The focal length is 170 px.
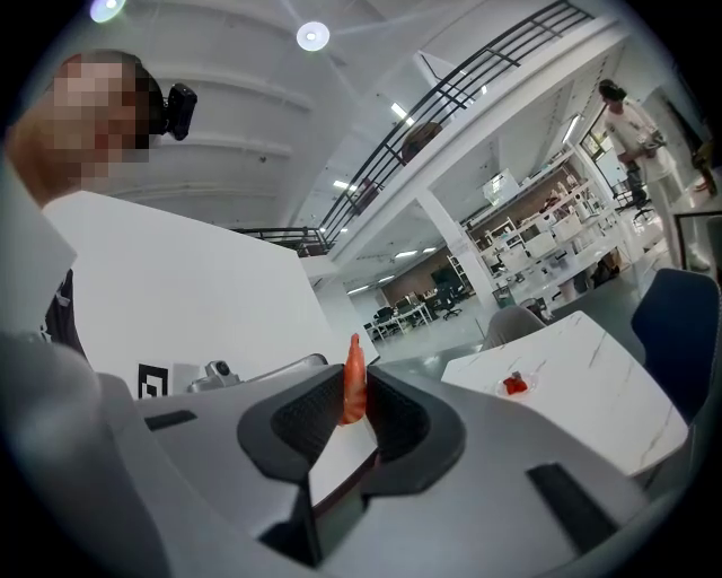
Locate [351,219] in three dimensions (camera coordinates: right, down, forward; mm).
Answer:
(-185, -1484, 3697)

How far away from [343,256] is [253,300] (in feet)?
8.87

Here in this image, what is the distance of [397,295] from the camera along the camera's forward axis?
687.4cm

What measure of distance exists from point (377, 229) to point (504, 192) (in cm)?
204.5

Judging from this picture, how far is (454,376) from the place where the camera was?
67.6 centimetres

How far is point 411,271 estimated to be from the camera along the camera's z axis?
6.48 m

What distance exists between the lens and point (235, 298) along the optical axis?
3.322ft

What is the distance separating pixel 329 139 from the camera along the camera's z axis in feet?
11.10

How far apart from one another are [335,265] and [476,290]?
2.89 metres

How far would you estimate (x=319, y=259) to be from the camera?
12.288 ft

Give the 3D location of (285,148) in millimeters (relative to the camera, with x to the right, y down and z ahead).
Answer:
(-1796, -3340, 3304)

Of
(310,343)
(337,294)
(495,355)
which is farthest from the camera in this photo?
(337,294)

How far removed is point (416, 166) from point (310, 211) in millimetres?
4607

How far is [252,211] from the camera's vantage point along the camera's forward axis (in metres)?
4.70

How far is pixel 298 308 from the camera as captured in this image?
4.389 ft

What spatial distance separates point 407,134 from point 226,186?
4.55m

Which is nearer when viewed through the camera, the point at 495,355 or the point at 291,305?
the point at 495,355

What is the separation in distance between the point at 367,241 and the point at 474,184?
2.82 meters

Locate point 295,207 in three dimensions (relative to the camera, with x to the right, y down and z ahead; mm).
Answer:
(-2138, -2586, 5154)

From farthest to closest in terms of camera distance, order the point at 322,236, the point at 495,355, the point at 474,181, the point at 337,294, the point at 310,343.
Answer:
1. the point at 337,294
2. the point at 322,236
3. the point at 474,181
4. the point at 310,343
5. the point at 495,355

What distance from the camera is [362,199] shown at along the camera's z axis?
332.7 cm

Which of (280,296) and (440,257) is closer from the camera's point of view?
(280,296)
